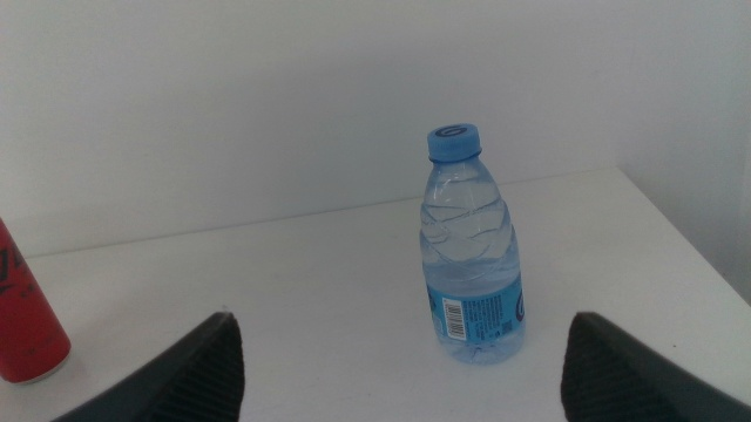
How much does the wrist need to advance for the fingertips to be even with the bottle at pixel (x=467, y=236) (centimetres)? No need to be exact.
Around 20 centimetres forward.
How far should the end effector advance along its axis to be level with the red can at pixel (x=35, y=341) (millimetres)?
Roughly 281 millimetres ahead of the tips.
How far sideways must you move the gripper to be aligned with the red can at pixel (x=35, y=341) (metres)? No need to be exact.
0.29 metres left to line up with the red can at pixel (x=35, y=341).
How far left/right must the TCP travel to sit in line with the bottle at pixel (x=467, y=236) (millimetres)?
Roughly 50 millimetres right.
